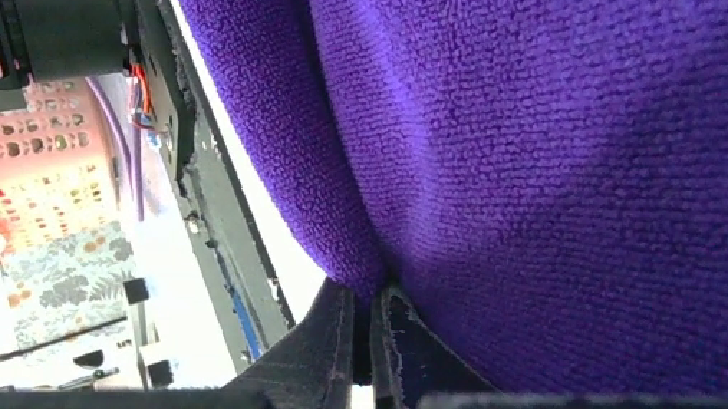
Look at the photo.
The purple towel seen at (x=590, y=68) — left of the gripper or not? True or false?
false
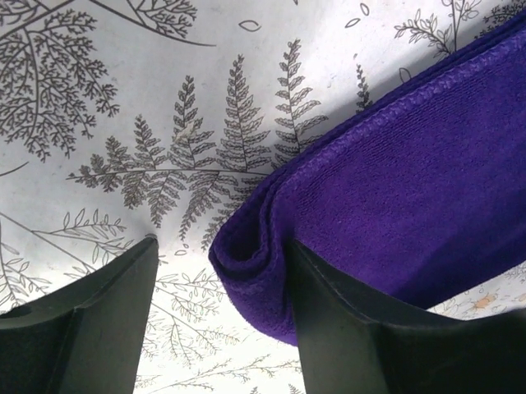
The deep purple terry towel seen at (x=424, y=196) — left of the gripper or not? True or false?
false
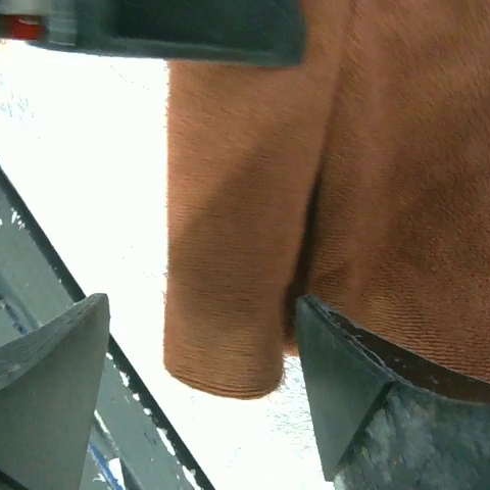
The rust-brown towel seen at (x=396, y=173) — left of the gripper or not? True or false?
false
